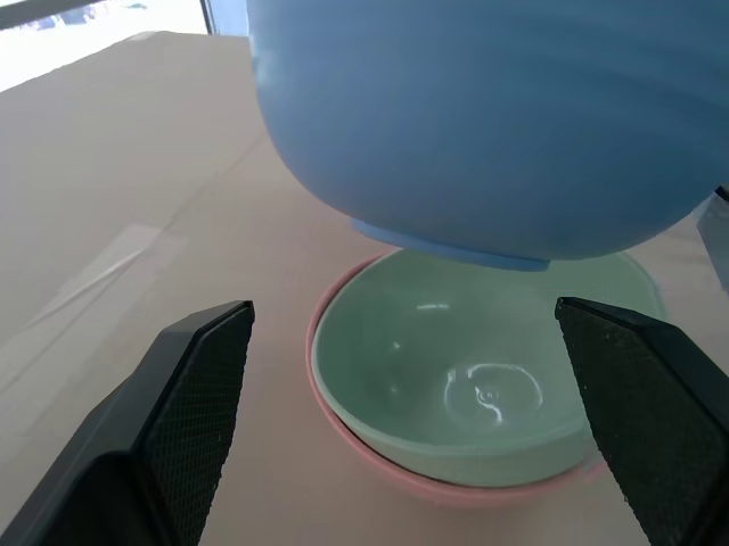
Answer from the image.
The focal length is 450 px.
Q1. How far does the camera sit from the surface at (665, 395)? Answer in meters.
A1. about 0.066 metres

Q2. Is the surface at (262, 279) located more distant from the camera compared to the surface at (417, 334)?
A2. yes

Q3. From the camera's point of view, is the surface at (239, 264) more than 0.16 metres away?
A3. yes

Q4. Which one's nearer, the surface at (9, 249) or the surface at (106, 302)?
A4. the surface at (106, 302)

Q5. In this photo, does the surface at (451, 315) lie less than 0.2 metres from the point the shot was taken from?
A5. no

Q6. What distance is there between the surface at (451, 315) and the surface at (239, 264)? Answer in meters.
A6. about 0.161 metres

